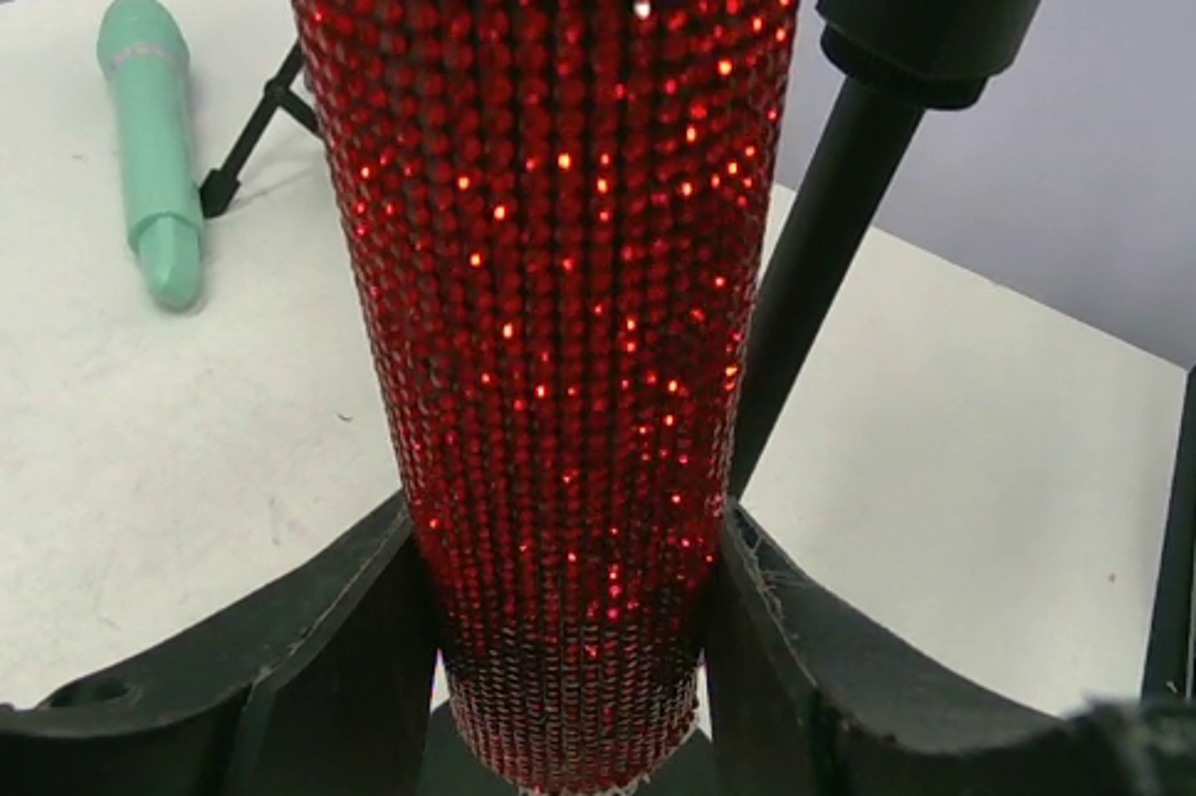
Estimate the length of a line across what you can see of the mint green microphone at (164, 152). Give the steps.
True size ≈ 3.1 cm
Endpoints: (119, 156), (190, 150)
Size in the image = √((190 - 119)² + (156 - 150)²) = 71 px
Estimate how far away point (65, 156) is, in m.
0.475
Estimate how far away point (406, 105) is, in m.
0.073
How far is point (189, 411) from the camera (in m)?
0.372
